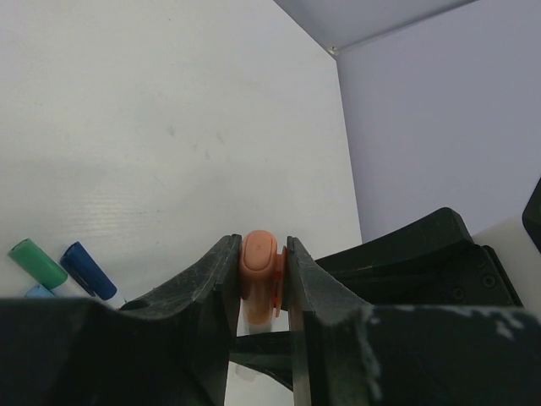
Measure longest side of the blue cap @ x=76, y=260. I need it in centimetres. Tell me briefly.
The estimated length of the blue cap @ x=76, y=260 is 4.1 centimeters.

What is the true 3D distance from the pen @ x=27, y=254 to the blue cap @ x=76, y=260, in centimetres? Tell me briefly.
Measured point to point, the pen @ x=27, y=254 and the blue cap @ x=76, y=260 are 2.6 centimeters apart.

